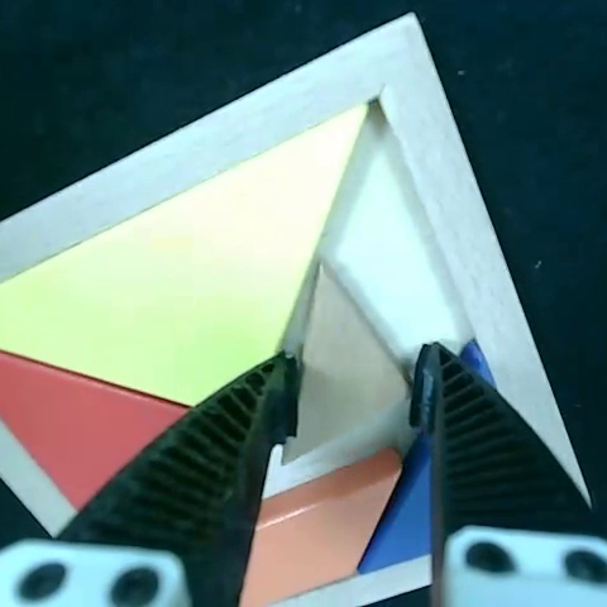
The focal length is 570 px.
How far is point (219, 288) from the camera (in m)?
0.121
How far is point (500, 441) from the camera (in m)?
0.099
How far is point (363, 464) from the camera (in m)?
0.143
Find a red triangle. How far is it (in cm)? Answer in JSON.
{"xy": [84, 426], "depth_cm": 13.5}
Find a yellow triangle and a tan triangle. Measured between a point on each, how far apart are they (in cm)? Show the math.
Yellow triangle: at (173, 300), depth ≈ 12.2 cm
Tan triangle: at (353, 380), depth ≈ 13.1 cm
Gap across the image ≈ 4.3 cm
Depth gap = 13.1 − 12.2 = 0.9 cm
Straight-line distance = √(gap across the image² + depth gap²) = √(4.3² + 0.9²) = 4.4 cm
